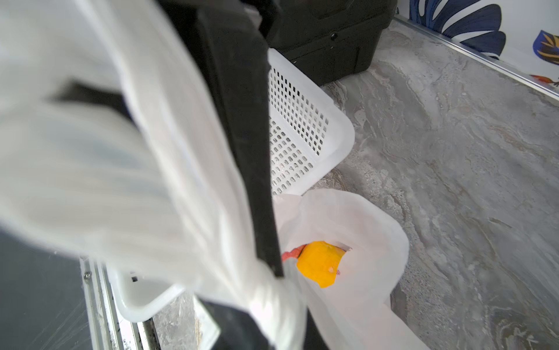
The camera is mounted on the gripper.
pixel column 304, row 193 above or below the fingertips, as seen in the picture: above
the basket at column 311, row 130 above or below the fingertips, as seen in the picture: above
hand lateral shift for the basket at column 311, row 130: 6.2 cm to the right
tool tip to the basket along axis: 24.4 cm
